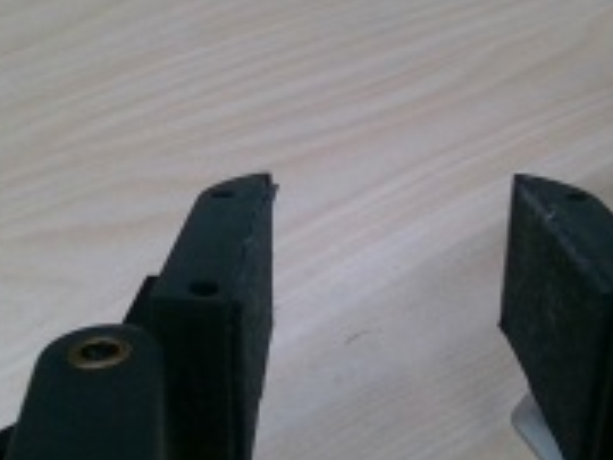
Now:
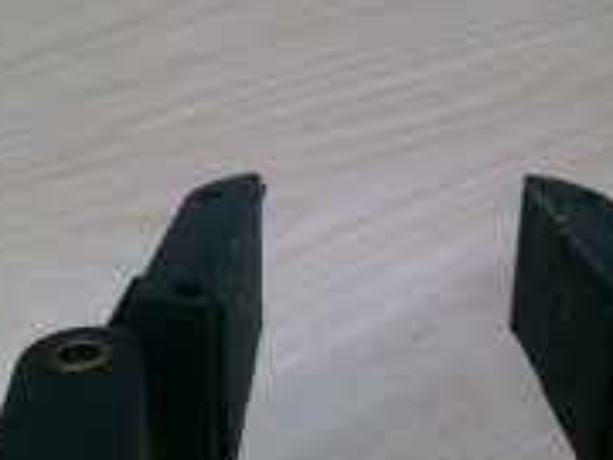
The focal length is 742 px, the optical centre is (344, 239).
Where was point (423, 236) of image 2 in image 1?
[359, 235]
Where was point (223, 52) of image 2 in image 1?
[153, 55]
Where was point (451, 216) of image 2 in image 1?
[387, 213]
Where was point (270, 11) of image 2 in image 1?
[203, 10]
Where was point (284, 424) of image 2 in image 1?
hidden
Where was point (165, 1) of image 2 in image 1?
[93, 5]
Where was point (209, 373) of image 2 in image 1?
on the gripper
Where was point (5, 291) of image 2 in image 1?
out of view
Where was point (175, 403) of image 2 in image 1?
on the gripper
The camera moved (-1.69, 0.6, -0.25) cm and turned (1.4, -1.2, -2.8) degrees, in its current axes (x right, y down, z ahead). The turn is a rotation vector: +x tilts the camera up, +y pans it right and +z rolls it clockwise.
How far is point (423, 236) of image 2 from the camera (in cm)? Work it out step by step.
Same point in image 1: (359, 235)
Lens distortion: small
With the camera's turn undone = (359, 235) rotated by (-1.4, 1.2, 2.8) degrees = (374, 254)
Shift in x = 374 - 423 = -49 px
Pixels from centre = 374 - 344 = 30 px
Depth = (focal length * move right - pixels from centre * move ahead) / shift = (742 * (-1.69) - 30 * (-0.25)) / (-49) = (-1253.98 - (-7.5)) / (-49) = -1246.48 / (-49) = 25.4 cm
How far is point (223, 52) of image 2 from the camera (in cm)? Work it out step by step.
Same point in image 1: (153, 55)
Lens distortion: small
With the camera's turn undone = (153, 55) rotated by (-1.4, 1.2, 2.8) degrees = (179, 66)
Shift in x = 179 - 223 = -44 px
Pixels from centre = 179 - 344 = -165 px
Depth = (focal length * move right - pixels from centre * move ahead) / shift = (742 * (-1.69) - (-165) * (-0.25)) / (-44) = (-1253.98 - 41.25) / (-44) = -1295.23 / (-44) = 29.4 cm
